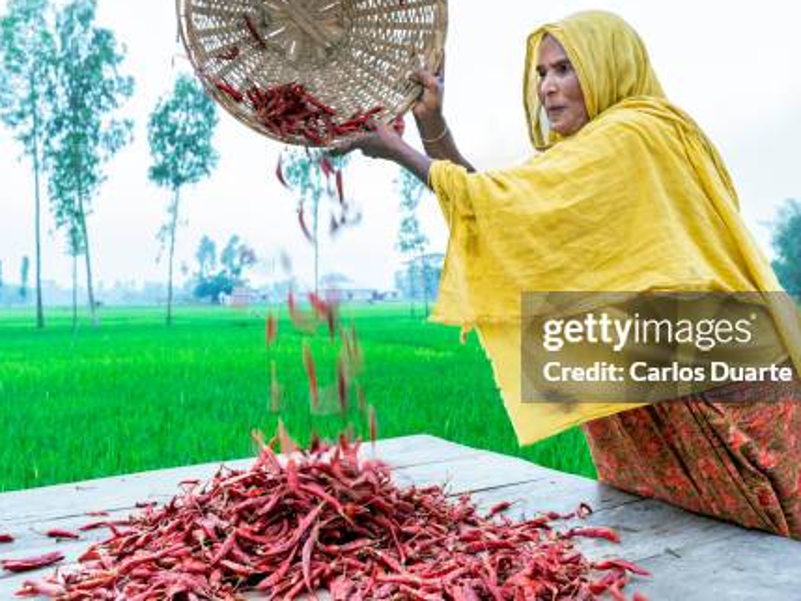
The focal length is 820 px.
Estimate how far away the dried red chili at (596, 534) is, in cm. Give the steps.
Edge pixels: (567, 531), (619, 537)
True size ≈ 12.2 cm
Size in the image = √((619 - 567)² + (537 - 531)²) = 52 px
Distance from the camera = focal length × true size / size in the image = 820 × 12.2 / 52 = 192.4 cm
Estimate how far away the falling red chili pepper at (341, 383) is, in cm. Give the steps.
Edge pixels: (341, 355), (341, 413)
True size ≈ 14.2 cm
Size in the image = 413 - 355 = 58 px
Distance from the camera = focal length × true size / size in the image = 820 × 14.2 / 58 = 200.8 cm
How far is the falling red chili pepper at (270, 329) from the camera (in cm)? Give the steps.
Edge pixels: (270, 311), (272, 346)
True size ≈ 8.9 cm
Size in the image = √((272 - 270)² + (346 - 311)²) = 35 px
Distance from the camera = focal length × true size / size in the image = 820 × 8.9 / 35 = 208.5 cm
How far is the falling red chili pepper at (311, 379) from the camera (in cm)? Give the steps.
Edge pixels: (305, 341), (317, 408)
True size ≈ 16.3 cm
Size in the image = √((317 - 305)² + (408 - 341)²) = 68 px
Distance from the camera = focal length × true size / size in the image = 820 × 16.3 / 68 = 196.6 cm
